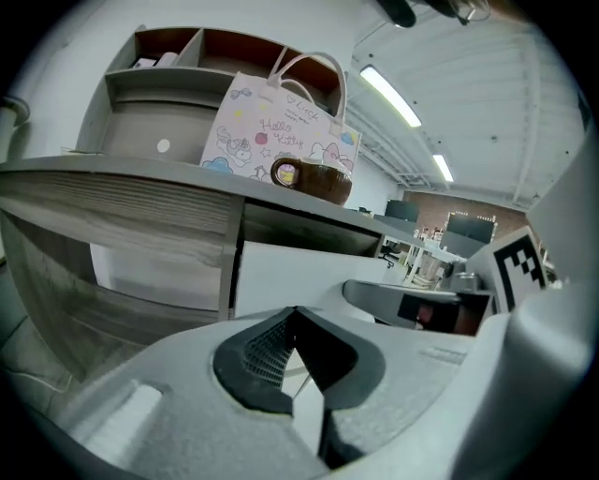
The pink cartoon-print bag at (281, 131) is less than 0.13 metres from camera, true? No.
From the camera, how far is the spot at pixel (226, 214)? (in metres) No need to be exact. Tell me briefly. 0.11 metres or so.
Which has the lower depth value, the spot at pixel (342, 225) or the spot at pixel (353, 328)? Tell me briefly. The spot at pixel (353, 328), by the look of it.
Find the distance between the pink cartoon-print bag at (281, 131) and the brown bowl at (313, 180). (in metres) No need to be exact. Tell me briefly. ~0.16 metres
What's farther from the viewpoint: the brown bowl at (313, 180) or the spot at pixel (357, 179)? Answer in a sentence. The spot at pixel (357, 179) is deeper.
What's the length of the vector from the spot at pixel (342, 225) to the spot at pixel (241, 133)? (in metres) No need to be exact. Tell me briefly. 0.25 metres or so.
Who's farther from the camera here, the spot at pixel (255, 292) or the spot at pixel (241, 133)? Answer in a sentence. That's the spot at pixel (241, 133).
